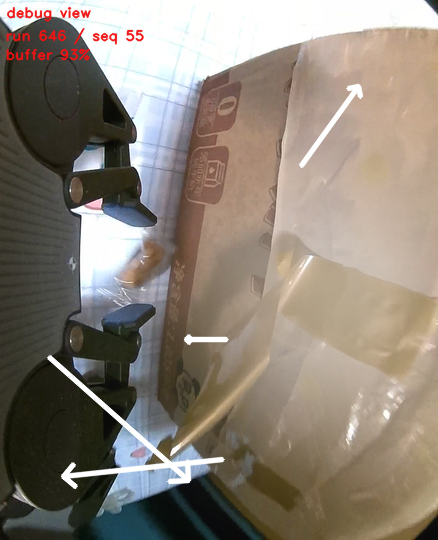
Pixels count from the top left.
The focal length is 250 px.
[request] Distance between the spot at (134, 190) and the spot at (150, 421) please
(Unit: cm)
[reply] 23.5cm
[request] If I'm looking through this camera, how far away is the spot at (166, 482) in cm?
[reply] 29.2cm
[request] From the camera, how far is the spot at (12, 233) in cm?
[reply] 4.0cm
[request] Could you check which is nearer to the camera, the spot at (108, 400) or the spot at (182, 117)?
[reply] the spot at (108, 400)
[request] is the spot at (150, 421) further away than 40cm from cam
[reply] no
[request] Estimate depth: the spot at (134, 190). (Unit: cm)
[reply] 9.6cm
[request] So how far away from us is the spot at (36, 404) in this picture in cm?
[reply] 4.2cm
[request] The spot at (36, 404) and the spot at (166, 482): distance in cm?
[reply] 40.0cm
